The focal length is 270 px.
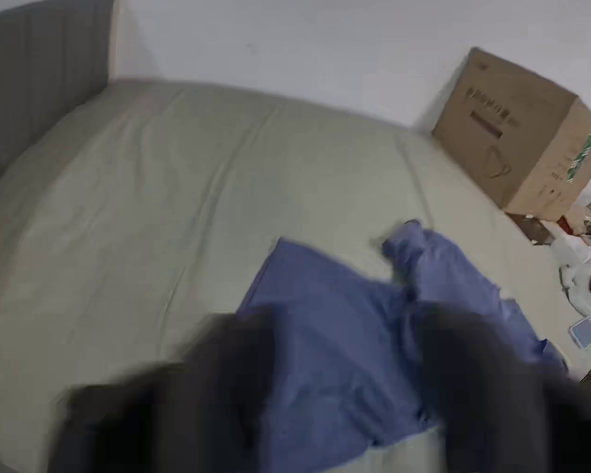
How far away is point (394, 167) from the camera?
75.8cm

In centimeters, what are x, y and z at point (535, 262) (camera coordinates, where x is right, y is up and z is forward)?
(70.9, -11.3, 57.7)

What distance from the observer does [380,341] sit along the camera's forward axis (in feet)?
1.16

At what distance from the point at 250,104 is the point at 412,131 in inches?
29.23

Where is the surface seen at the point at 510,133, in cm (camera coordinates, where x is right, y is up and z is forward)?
(76.6, 35.5, 68.8)

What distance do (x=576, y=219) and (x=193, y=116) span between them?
5.766 feet

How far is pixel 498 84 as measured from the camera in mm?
710

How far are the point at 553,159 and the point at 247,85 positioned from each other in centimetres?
119.2

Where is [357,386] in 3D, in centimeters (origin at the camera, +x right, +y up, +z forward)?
(7.0, -19.4, 30.5)

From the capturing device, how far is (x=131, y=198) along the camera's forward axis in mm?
457

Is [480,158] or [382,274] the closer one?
[382,274]

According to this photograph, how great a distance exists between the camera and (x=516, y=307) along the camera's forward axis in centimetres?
43.4

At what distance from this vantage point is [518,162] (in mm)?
664

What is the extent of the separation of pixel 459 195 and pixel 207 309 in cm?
79.4

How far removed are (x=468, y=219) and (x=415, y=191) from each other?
7.18 inches

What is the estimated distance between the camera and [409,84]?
957 mm

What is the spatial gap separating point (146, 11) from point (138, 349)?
3.605 feet

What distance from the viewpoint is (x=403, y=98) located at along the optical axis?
1.01 metres

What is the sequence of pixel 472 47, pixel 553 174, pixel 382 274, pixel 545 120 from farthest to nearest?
pixel 472 47, pixel 553 174, pixel 545 120, pixel 382 274

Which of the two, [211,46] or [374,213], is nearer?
[374,213]

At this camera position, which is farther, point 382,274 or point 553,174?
point 553,174

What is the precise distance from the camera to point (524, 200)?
2.337 ft

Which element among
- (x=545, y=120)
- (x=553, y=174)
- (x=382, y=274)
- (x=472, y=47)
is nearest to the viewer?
(x=382, y=274)
